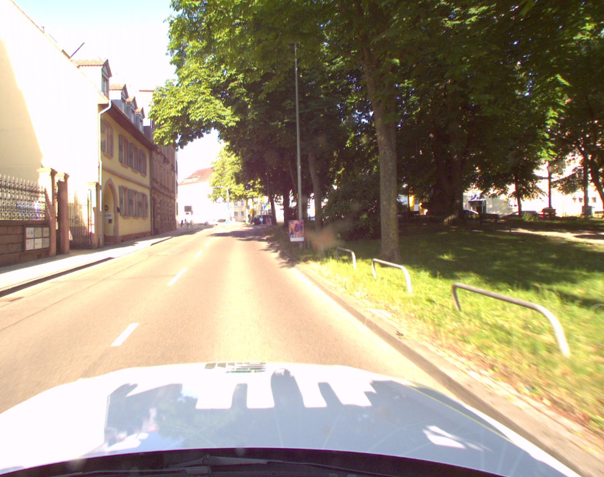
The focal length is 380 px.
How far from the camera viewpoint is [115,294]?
23.4 feet

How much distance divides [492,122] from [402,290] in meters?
18.9

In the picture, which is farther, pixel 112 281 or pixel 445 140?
pixel 445 140

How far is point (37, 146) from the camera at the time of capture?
57.8 feet

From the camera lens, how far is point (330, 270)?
31.4ft

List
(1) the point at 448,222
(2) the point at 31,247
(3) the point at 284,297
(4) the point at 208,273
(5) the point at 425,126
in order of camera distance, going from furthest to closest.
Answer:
(1) the point at 448,222 → (5) the point at 425,126 → (2) the point at 31,247 → (4) the point at 208,273 → (3) the point at 284,297

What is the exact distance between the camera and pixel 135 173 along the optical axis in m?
26.5

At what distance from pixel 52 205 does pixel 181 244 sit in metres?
8.25

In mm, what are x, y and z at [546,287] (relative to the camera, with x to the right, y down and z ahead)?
(3736, 735, 6888)

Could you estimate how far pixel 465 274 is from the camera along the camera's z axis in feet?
27.9

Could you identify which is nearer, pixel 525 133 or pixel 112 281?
pixel 112 281

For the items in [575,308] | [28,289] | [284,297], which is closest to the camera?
[575,308]

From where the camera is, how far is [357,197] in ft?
56.5

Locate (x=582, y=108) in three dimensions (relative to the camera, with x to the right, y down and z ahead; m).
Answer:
(18.72, -8.96, 29.77)

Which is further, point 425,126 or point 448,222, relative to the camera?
point 448,222

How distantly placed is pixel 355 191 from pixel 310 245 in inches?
142

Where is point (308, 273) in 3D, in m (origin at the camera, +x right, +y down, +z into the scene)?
(0.07, 0.85, 9.61)

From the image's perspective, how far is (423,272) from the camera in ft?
27.3

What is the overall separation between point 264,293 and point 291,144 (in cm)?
1745

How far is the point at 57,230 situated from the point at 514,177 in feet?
137

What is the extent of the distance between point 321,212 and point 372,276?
10304 mm

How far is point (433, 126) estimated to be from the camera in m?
22.3

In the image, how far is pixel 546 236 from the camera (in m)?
14.2
